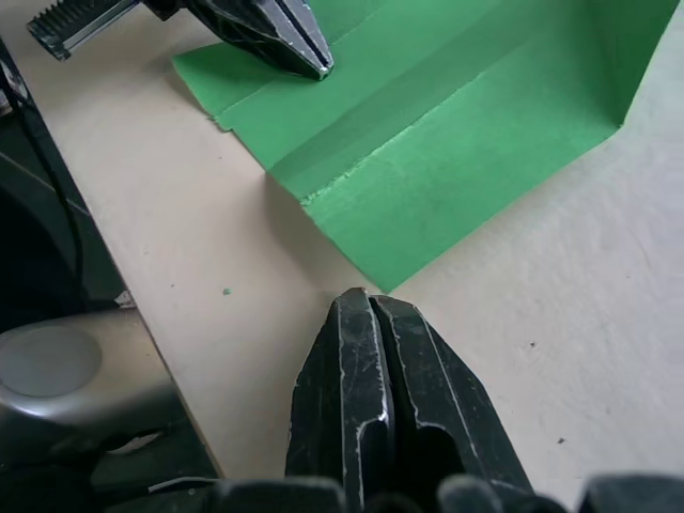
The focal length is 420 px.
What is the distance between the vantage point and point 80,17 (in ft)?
0.512

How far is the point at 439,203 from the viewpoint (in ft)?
0.349

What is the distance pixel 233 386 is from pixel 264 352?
0.037 ft

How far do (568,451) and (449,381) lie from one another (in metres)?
0.044

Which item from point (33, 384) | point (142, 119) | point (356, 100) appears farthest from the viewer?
point (33, 384)

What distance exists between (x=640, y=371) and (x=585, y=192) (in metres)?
0.046

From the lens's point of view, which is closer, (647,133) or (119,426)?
(647,133)

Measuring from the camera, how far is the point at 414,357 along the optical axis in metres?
0.067

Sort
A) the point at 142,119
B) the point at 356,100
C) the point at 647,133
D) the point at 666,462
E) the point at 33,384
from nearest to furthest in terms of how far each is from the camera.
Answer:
the point at 666,462
the point at 647,133
the point at 356,100
the point at 142,119
the point at 33,384

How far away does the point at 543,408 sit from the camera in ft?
0.302

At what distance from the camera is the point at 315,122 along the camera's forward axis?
0.141 metres

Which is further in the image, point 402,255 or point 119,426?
point 119,426

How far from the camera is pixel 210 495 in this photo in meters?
0.047

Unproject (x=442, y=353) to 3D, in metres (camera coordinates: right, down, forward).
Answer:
(0.017, 0.017, 0.071)

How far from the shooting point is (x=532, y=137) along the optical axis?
0.109 meters

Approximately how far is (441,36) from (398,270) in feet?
0.279

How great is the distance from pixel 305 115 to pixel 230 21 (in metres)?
0.042

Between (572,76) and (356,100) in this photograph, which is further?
(356,100)

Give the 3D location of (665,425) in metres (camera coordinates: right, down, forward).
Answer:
(0.067, 0.036, 0.086)

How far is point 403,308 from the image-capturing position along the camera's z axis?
0.080 m

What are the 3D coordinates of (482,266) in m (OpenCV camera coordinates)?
(0.036, 0.003, 0.108)

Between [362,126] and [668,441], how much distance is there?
10.7 cm

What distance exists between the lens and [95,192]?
153mm
